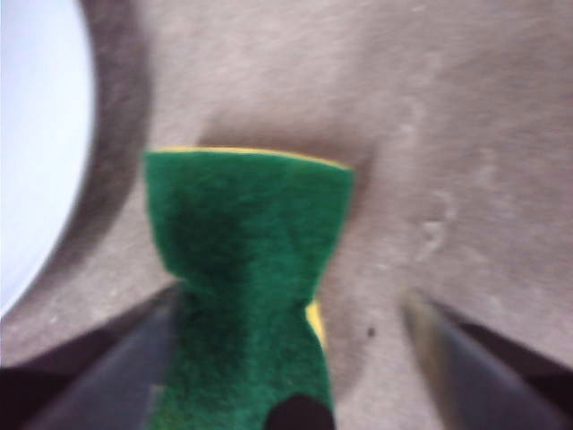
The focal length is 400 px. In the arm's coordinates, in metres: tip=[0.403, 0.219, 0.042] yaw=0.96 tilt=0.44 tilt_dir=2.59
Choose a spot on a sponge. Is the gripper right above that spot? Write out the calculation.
Sponge: at (246, 243)
Where the gripper would land: (293, 291)
Error right in the picture ≈ -0.015 m
Error up in the picture ≈ 0.016 m
Picture right, in the arm's axes = (cos(yaw), sin(yaw)) = (cos(0.96), sin(0.96)) = (0.574, 0.819)
Picture up, in the arm's axes = (-sin(yaw), cos(yaw)) = (-0.819, 0.574)
Move = error right · picture right + error up · picture up = -0.015 · (0.574, 0.819) + 0.016 · (-0.819, 0.574) = (-0.022, -0.003) m
Goal = tip + move = (0.403, 0.219) + (-0.022, -0.003) = (0.381, 0.216) m
Length of the move = √((-0.022)² + (-0.003)²) = 0.022 m
Lined up (within 0.02 m)? 0.022 ≥ 0.02, so no
